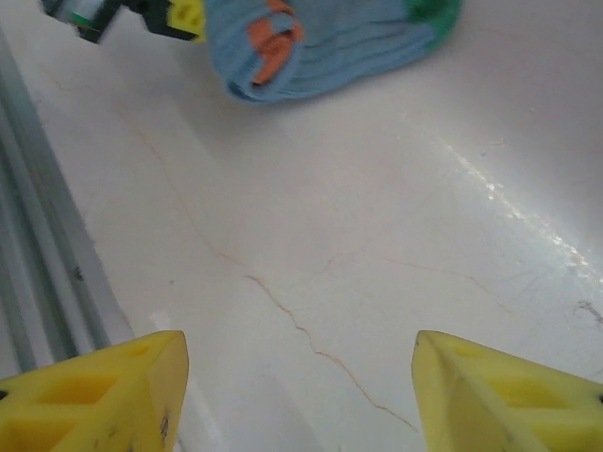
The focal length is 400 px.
<question>Measure the sideways offset of the sock at 326,34 from the jaws. Report lengths in cm. Number only. Count right as positive.</question>
<answer>+1.5</answer>
<question>which way in the cam pic up or down so the jaws face the sock at 326,34</question>
<answer>up</answer>
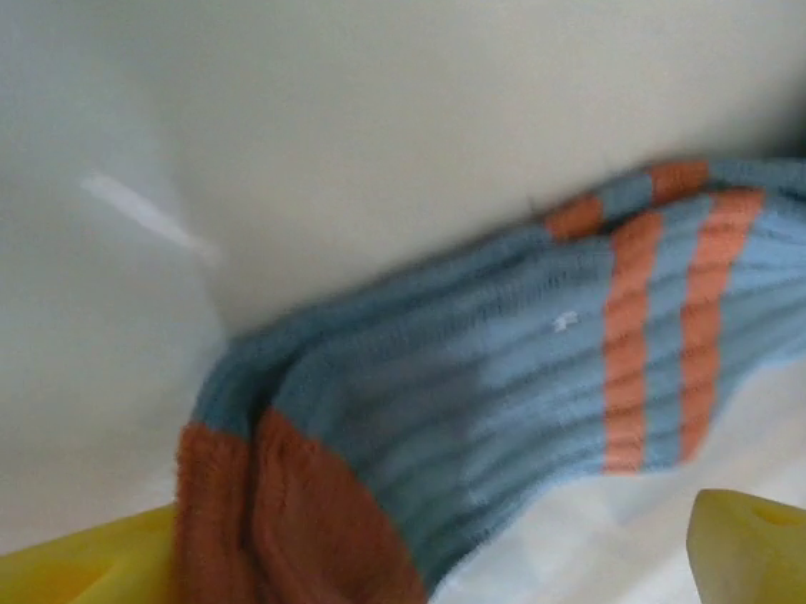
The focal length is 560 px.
<question>Measure the sideways offset of the grey-blue sock at 542,369 from the jaws. Report lengths in cm. Number only. Use signs: + is right.</question>
<answer>+1.5</answer>
<question>which way in the cam pic up or down so the jaws face the grey-blue sock at 542,369</question>
<answer>up</answer>
